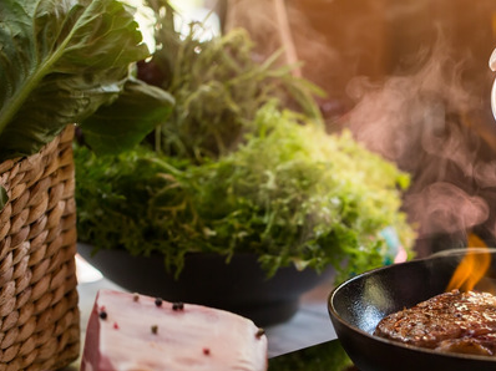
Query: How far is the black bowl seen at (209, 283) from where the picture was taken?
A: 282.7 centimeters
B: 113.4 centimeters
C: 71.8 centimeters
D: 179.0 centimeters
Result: B
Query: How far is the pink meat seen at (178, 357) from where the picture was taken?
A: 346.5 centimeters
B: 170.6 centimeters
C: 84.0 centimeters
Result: C
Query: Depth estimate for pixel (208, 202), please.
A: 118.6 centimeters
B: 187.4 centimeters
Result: A
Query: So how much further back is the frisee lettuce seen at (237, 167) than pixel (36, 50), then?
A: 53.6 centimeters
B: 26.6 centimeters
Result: B
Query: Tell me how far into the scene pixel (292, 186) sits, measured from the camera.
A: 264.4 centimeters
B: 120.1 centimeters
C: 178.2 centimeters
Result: B
